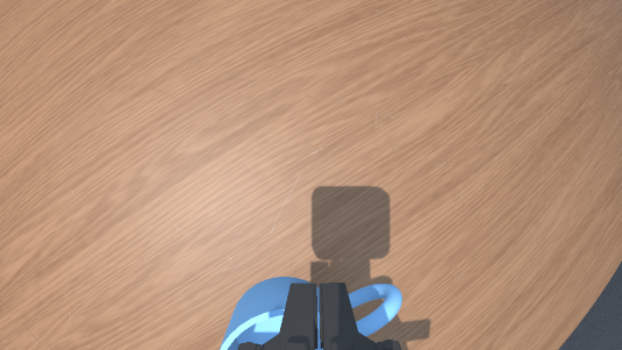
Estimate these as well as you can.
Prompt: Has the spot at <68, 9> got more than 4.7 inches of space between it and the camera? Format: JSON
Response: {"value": true}

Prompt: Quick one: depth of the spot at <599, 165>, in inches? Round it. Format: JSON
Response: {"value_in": 11}

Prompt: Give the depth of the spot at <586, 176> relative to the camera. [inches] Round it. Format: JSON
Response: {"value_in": 11}

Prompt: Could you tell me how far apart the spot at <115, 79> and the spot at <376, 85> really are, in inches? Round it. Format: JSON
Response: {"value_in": 8}

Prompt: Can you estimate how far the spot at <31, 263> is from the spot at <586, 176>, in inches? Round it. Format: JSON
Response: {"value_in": 21}

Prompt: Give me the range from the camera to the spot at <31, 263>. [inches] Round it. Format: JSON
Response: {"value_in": 8}

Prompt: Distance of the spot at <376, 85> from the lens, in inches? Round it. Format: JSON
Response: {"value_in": 10}

